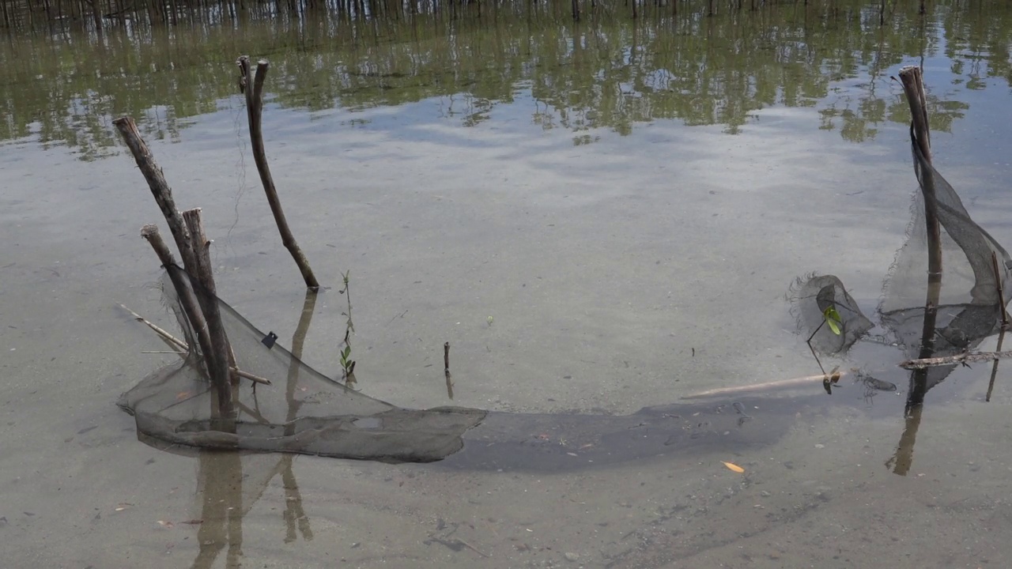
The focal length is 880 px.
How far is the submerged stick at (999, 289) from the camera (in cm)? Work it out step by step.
Edges: (993, 251), (1007, 328)
True size: about 29.4 cm
Apparent size = sqrt((1007 - 993)^2 + (328 - 251)^2) = 78 px
Depth = focal length * true size / apparent size = 880 * 29.4 / 78 = 331.7 cm
